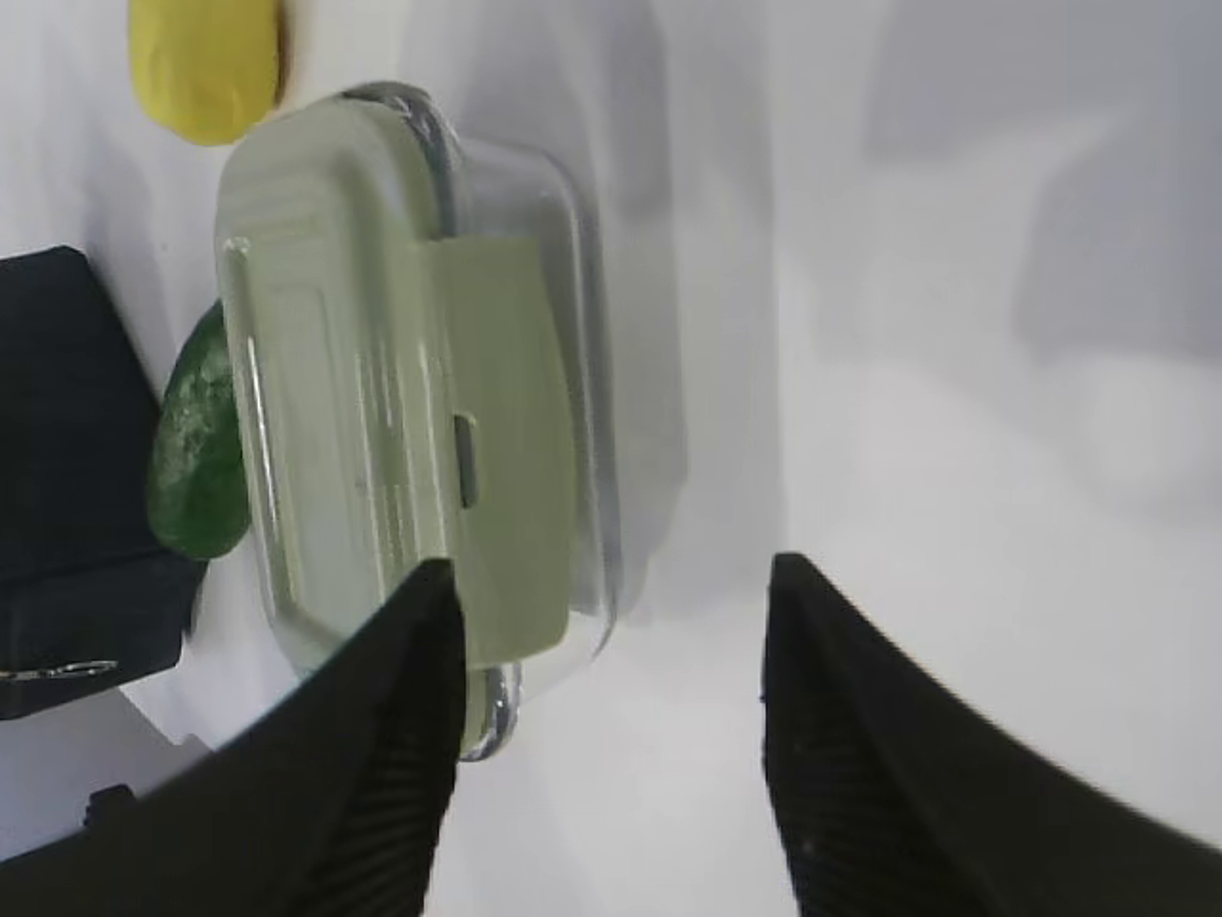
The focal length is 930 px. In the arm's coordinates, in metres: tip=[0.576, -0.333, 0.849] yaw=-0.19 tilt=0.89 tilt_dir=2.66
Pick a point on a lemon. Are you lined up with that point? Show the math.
Lemon: at (207, 65)
Going straight down, the gripper lands at: (901, 518)
Gap right in the image ≈ -0.235 m
Gap up in the image ≈ 0.100 m
Image right, in the arm's axes = (cos(yaw), sin(yaw)) = (cos(-0.19), sin(-0.19)) = (0.982, -0.189)
Image up, in the arm's axes = (-sin(yaw), cos(yaw)) = (0.189, 0.982)
Move = gap right × image right + gap up × image up = -0.235 × (0.982, -0.189) + 0.100 × (0.189, 0.982) = (-0.212, 0.143) m
Target = tip + move = (0.576, -0.333) + (-0.212, 0.143) = (0.364, -0.190) m
Length of the move = √((-0.212)² + 0.143²) = 0.256 m
Lined up (within 0.02 m)? 0.256 ≥ 0.02, so no
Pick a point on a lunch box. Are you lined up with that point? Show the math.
Lunch box: at (384, 383)
Going straight down, the gripper lands at: (901, 518)
Gap right in the image ≈ -0.076 m
Gap up in the image ≈ 0.021 m
Image right, in the arm's axes = (cos(yaw), sin(yaw)) = (cos(-0.19), sin(-0.19)) = (0.982, -0.189)
Image up, in the arm's axes = (-sin(yaw), cos(yaw)) = (0.189, 0.982)
Move = gap right × image right + gap up × image up = -0.076 × (0.982, -0.189) + 0.021 × (0.189, 0.982) = (-0.071, 0.035) m
Target = tip + move = (0.576, -0.333) + (-0.071, 0.035) = (0.505, -0.298) m
Length of the move = √((-0.071)² + 0.035²) = 0.079 m
Lined up (within 0.02 m)? 0.079 ≥ 0.02, so no
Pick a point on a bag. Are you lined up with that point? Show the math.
Bag: at (67, 461)
Going straight down, the gripper lands at: (901, 518)
Gap right in the image ≈ -0.407 m
Gap up in the image ≈ -0.057 m, ignoring height (the point only appears above the landing spot because of the viewpoint)
Image right, in the arm's axes = (cos(yaw), sin(yaw)) = (cos(-0.19), sin(-0.19)) = (0.982, -0.189)
Image up, in the arm's axes = (-sin(yaw), cos(yaw)) = (0.189, 0.982)
Move = gap right × image right + gap up × image up = -0.407 × (0.982, -0.189) + (-0.057) × (0.189, 0.982) = (-0.410, 0.021) m
Target = tip + move = (0.576, -0.333) + (-0.410, 0.021) = (0.166, -0.312) m
Length of the move = √((-0.410)² + 0.021²) = 0.411 m
Lined up (within 0.02 m)? 0.411 ≥ 0.02, so no
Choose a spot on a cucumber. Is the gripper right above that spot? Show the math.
Cucumber: at (197, 449)
Going straight down, the gripper lands at: (901, 518)
Gap right in the image ≈ -0.271 m
Gap up in the image ≈ -0.030 m, ignoring height (the point only appears above the landing spot because of the viewpoint)
Image right, in the arm's axes = (cos(yaw), sin(yaw)) = (cos(-0.19), sin(-0.19)) = (0.982, -0.189)
Image up, in the arm's axes = (-sin(yaw), cos(yaw)) = (0.189, 0.982)
Move = gap right × image right + gap up × image up = -0.271 × (0.982, -0.189) + (-0.030) × (0.189, 0.982) = (-0.272, 0.022) m
Target = tip + move = (0.576, -0.333) + (-0.272, 0.022) = (0.304, -0.311) m
Length of the move = √((-0.272)² + 0.022²) = 0.273 m
Lined up (within 0.02 m)? 0.273 ≥ 0.02, so no
